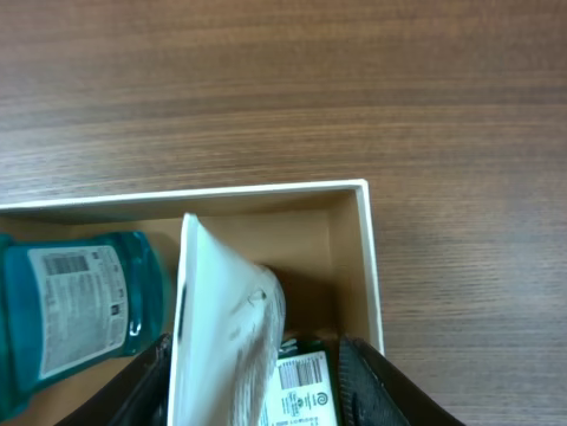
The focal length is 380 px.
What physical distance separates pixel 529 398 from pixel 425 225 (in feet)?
0.45

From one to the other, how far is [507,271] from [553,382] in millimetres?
80

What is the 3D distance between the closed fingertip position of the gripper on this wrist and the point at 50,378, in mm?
125

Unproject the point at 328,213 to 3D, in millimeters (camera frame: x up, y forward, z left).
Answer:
(0, 269, -31)

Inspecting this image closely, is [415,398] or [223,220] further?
[223,220]

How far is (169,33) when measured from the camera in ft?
0.92

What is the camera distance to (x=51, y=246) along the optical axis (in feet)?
0.60

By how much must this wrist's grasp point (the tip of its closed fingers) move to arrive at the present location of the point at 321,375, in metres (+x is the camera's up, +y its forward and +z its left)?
(-0.064, 0.139, -0.027)

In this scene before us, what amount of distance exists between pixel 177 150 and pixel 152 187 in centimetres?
3.2

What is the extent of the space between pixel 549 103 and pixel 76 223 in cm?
34.6

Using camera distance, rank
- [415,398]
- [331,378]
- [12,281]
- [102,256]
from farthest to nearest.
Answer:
1. [331,378]
2. [102,256]
3. [12,281]
4. [415,398]

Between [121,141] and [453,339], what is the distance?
272mm

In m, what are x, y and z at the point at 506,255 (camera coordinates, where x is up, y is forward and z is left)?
(-0.030, 0.274, -0.157)

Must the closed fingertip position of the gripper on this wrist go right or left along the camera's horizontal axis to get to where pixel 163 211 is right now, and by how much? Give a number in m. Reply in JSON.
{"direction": "left", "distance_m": 0.066}

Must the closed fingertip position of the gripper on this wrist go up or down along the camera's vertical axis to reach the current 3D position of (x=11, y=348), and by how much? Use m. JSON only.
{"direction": "down", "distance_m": 0.018}

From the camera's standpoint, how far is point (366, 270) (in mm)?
170

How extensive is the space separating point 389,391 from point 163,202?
14.5 cm

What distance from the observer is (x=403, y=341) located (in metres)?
0.27

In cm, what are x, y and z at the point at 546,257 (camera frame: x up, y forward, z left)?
(-3.1, 27.5, -18.5)

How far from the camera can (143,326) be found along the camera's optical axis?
0.22 m

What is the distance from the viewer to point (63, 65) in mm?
275

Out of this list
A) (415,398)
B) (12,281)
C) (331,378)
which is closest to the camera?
(415,398)

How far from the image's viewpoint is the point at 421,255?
0.892 feet

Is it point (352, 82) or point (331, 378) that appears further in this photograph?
point (352, 82)

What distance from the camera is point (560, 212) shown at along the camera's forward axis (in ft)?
0.91

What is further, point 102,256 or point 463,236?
point 463,236

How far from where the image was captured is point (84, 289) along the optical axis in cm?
18.4
